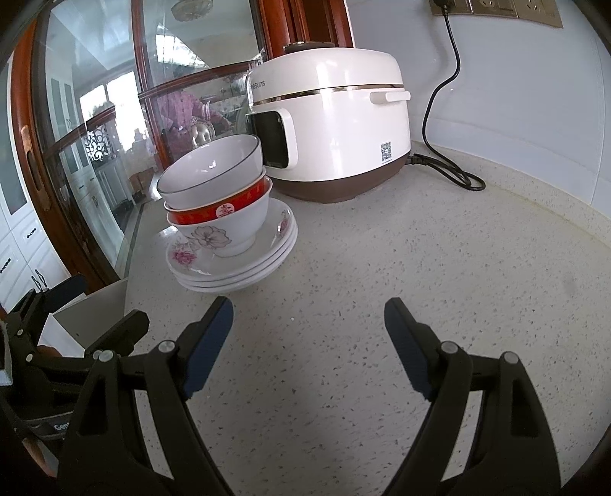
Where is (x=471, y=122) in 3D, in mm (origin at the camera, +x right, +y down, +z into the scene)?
(269, -202, 286)

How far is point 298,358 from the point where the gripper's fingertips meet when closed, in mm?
51

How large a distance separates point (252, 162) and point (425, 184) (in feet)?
0.917

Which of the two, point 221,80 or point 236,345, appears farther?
point 221,80

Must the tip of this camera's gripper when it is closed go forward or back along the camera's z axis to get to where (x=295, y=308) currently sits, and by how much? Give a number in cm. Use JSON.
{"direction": "forward", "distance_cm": 6.2}

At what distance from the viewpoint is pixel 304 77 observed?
21.9cm

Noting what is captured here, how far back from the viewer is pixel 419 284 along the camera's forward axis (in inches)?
7.36

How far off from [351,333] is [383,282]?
0.190ft

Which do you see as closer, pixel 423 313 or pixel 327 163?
pixel 423 313

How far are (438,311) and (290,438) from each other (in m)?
0.141

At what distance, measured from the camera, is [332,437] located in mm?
104

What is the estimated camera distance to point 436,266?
0.198 metres

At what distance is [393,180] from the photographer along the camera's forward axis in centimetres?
35.9

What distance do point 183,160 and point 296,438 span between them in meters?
0.267

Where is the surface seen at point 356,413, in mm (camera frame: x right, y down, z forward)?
(29, 103, 114)

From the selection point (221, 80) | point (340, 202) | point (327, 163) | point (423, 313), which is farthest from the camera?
point (221, 80)

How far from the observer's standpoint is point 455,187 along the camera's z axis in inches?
12.36

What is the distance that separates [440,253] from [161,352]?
23.5cm

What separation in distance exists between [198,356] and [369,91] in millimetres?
303

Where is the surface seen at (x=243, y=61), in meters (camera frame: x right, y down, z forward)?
(-0.152, -0.421, 0.408)

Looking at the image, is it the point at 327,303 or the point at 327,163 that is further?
the point at 327,163

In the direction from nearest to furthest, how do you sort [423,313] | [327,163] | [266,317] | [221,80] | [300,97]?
1. [423,313]
2. [266,317]
3. [300,97]
4. [327,163]
5. [221,80]

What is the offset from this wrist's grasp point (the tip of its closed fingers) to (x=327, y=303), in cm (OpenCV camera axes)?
(1.4, 1.2, 6.1)

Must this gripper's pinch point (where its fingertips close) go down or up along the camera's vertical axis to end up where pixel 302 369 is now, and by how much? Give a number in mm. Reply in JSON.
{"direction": "down", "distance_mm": 50}

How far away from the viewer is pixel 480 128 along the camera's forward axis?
0.906 feet

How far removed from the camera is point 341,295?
0.639 ft

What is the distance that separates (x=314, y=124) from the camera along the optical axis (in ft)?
0.811
